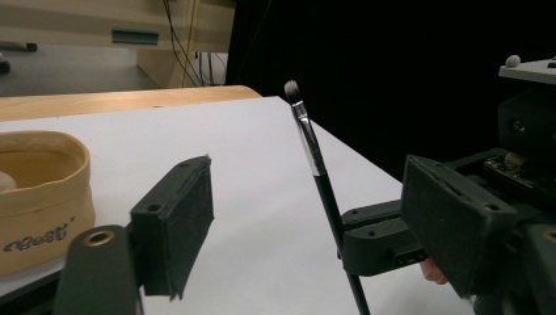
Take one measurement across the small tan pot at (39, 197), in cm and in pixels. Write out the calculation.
Real size: about 9.6 cm
Edges: (47, 131), (47, 261)
Size in the image = 261 - 131 = 130 px
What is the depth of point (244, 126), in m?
0.473
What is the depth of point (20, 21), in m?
1.057
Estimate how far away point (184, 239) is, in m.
0.079
